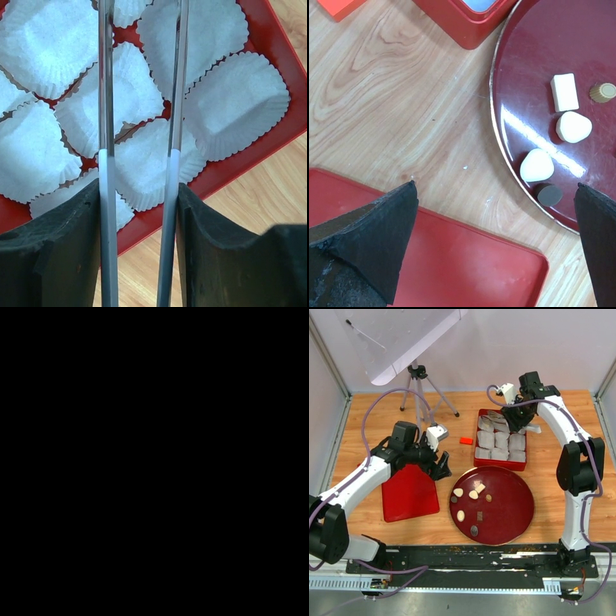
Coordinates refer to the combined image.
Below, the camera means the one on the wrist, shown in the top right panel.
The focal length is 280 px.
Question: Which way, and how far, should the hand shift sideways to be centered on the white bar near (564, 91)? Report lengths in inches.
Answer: 2.6 inches right

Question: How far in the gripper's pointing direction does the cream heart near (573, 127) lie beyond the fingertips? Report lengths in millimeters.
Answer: 114 millimeters

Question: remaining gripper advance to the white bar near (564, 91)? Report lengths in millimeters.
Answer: 143 millimeters

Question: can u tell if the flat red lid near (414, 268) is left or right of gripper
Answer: left

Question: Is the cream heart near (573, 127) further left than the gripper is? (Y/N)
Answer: N

